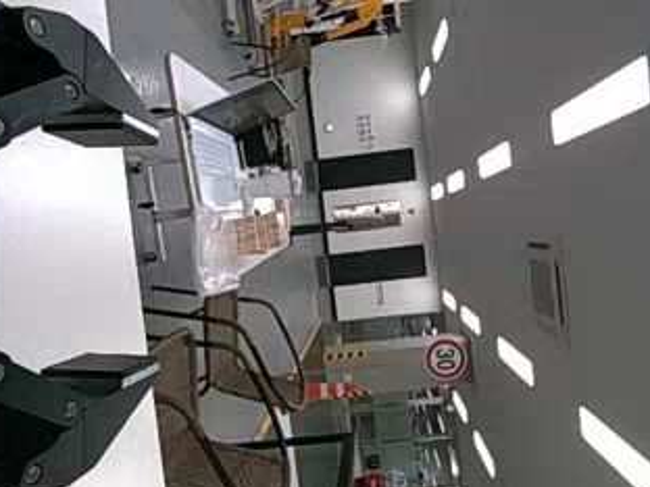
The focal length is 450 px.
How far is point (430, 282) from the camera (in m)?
9.519
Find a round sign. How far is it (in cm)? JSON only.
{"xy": [444, 354], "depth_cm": 486.2}
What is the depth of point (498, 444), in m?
6.814
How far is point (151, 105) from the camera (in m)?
2.630
